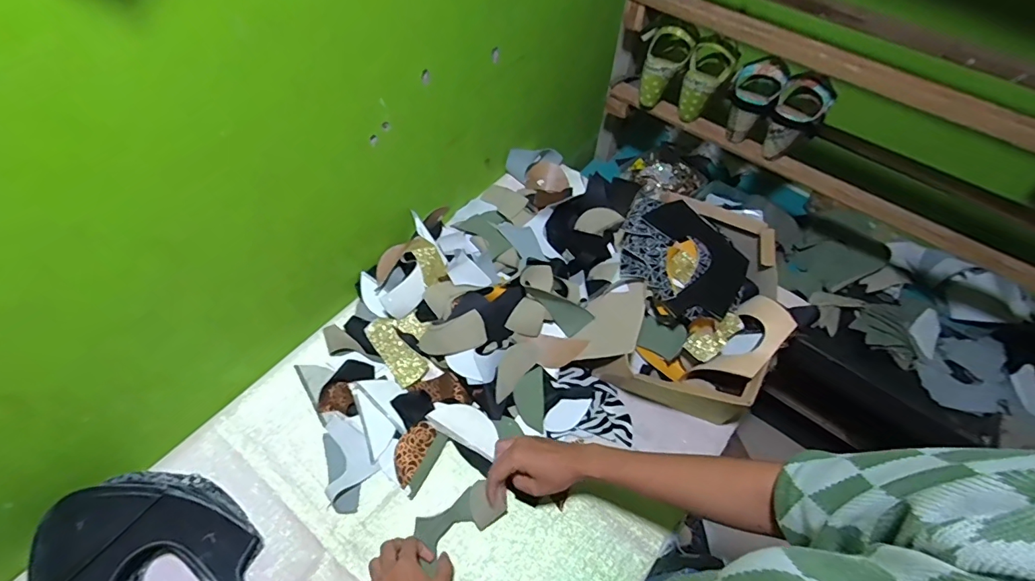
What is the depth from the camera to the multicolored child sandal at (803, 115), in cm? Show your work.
Opposite edges: (822, 75), (768, 160)
Actual size across the view ≈ 17.6 cm
Apparent size = √((822 − 768)² + (160 − 75)²) = 101 px
Focal length ≈ 470 px
Depth = focal length × actual size / apparent size = 470 × 17.6 / 101 = 81.9 cm
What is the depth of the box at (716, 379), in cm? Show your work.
Opposite edges: (746, 215), (673, 408)
Actual size across the view ≈ 32.5 cm
Apparent size = √((746 − 673)² + (408 − 215)²) = 206 px
Depth = focal length × actual size / apparent size = 470 × 32.5 / 206 = 74.2 cm
